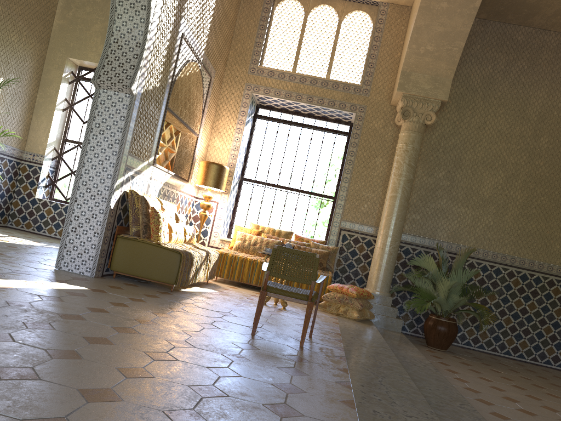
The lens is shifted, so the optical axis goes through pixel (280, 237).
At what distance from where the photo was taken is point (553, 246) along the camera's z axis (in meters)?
12.2

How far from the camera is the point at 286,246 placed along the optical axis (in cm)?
952

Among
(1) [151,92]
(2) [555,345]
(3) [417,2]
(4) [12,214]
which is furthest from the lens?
(4) [12,214]

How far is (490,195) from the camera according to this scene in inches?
486

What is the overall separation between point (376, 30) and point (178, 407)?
11918mm

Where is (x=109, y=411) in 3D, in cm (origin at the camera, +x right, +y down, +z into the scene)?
(-105, 107, 299)

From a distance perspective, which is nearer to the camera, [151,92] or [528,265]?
[151,92]

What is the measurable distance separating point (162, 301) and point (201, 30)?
6372 millimetres

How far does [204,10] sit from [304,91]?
346 centimetres

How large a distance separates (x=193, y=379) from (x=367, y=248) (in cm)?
914

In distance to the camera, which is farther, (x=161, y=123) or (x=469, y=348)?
(x=469, y=348)

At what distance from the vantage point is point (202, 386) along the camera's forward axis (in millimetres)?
3855

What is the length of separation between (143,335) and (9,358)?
1613 mm

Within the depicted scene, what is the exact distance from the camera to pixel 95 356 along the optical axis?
4.01m

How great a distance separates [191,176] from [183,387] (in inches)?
353

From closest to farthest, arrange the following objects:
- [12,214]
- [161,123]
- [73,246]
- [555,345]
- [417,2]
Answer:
[73,246] < [161,123] < [417,2] < [555,345] < [12,214]

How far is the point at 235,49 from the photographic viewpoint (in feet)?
42.8

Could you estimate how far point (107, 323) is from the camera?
5.18m

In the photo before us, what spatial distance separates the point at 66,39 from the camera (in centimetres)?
1348

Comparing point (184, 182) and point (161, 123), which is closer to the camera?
point (161, 123)

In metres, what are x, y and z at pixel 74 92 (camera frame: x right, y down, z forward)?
(-5.96, -4.19, 14.05)

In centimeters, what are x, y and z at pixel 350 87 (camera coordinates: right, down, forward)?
(185, -393, 1273)

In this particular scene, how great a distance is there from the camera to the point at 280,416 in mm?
3566
